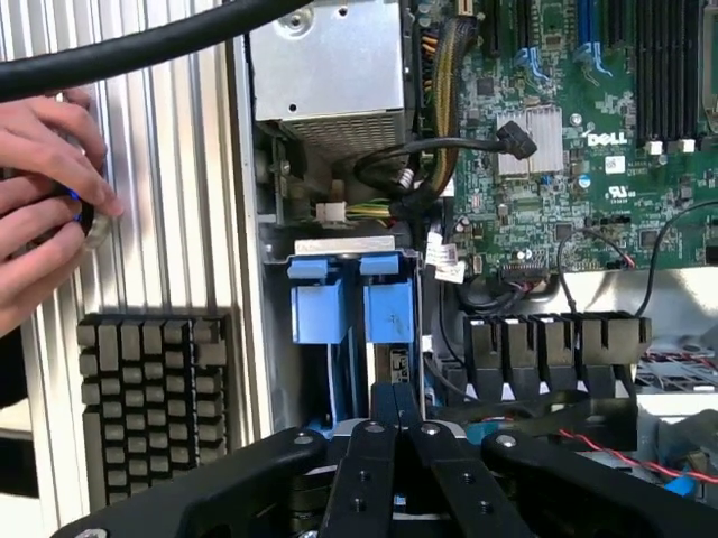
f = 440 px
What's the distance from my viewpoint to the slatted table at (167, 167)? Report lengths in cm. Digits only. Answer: 36.9
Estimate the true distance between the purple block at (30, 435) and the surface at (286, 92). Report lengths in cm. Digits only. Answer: Purple block not visible
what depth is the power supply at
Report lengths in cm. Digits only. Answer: 18.0
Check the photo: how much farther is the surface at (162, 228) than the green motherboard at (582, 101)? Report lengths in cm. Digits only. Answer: 6.7
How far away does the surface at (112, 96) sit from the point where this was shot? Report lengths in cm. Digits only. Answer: 36.7
